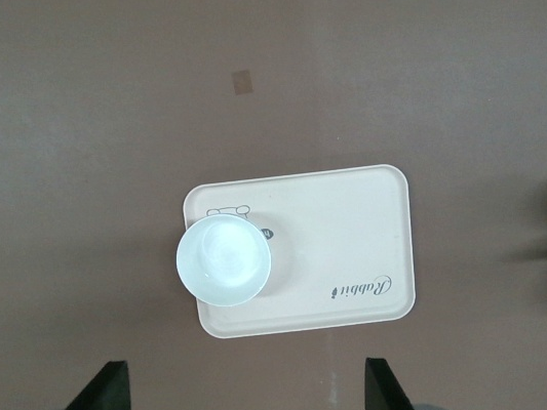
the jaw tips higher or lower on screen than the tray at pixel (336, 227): Lower.
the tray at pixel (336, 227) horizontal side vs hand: Right.
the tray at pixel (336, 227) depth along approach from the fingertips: 38.7 centimetres.
